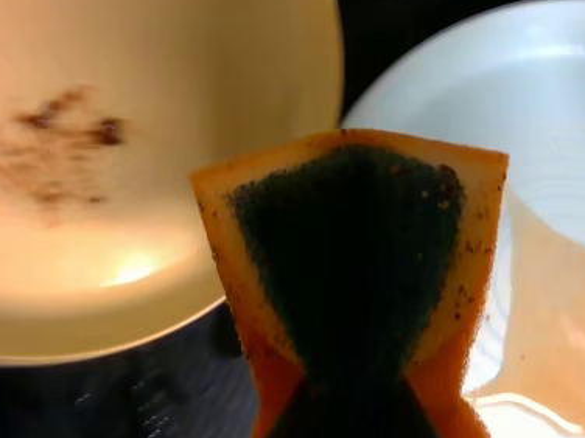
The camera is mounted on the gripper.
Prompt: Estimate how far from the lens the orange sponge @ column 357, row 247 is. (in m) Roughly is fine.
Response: 0.08 m

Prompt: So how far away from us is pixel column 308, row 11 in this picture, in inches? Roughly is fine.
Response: 6 in

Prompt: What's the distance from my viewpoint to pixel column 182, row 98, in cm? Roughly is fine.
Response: 17 cm

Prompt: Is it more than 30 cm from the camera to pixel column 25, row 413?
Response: no

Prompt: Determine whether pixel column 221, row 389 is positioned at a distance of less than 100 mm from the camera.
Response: no

